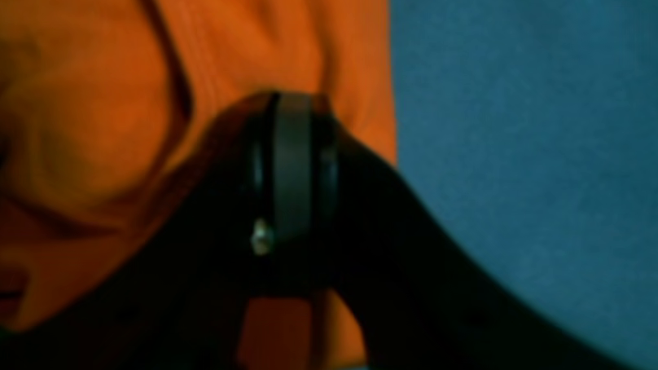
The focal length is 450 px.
What is the depth value of point <558, 257>? about 5.4 inches
Quick one: depth of point <526, 232>? about 5.4 inches
Could you estimate how far point <615, 247> is from the camera? about 5.3 inches
